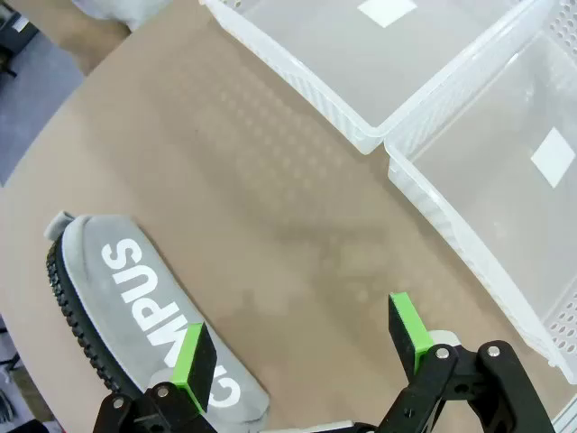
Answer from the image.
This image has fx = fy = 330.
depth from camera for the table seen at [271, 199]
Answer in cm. It's 25.4 cm away.
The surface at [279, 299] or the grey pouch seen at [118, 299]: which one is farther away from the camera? My answer is the surface at [279, 299].
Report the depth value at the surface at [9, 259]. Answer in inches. Maybe 11.5 in.
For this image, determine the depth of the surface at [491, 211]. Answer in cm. Looks like 22.6 cm.
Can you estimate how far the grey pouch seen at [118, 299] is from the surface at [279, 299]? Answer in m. Somewhere around 0.119 m.
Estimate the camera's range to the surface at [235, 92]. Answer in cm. The surface at [235, 92] sits about 26.9 cm away.
